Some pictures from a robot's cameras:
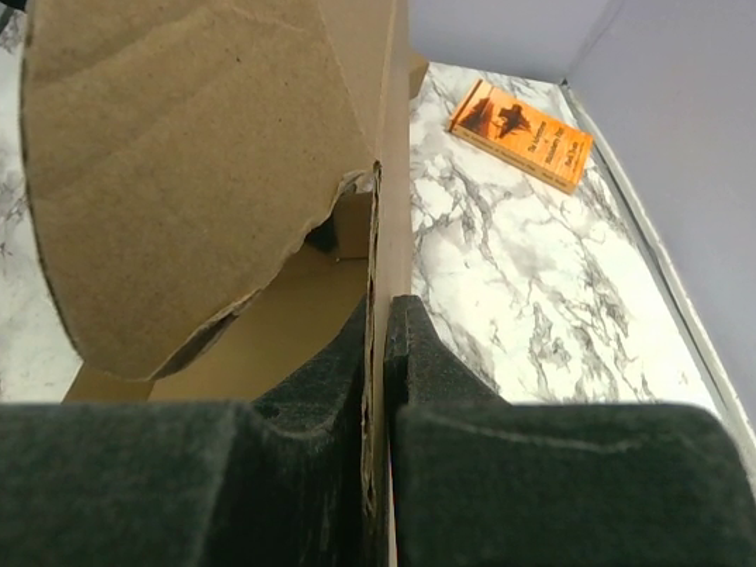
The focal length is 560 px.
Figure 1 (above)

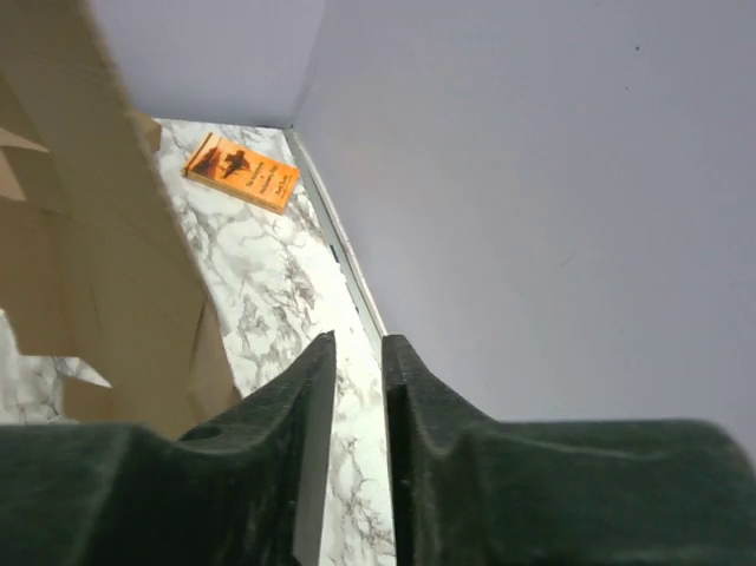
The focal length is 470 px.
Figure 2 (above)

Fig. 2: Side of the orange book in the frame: left.
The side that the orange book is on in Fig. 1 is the right.
